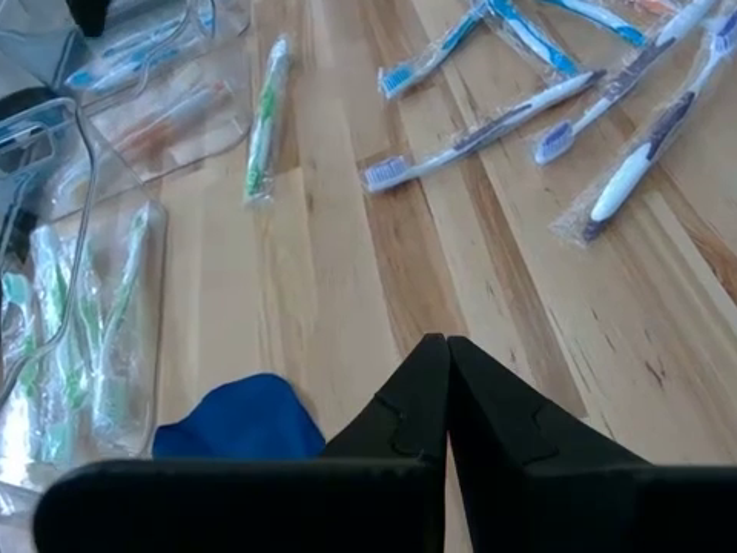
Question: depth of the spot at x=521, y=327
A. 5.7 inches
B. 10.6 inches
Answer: B.

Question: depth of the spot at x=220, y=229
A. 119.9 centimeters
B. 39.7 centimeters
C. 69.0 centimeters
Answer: B.

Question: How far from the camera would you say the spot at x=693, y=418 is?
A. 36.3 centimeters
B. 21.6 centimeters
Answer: B.

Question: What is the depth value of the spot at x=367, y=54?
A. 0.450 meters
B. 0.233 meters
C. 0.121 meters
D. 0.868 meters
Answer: A.

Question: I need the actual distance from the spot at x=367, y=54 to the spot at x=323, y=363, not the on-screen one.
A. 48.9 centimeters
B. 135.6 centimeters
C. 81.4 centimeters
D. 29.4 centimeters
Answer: D.

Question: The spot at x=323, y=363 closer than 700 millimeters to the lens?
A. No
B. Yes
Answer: B.

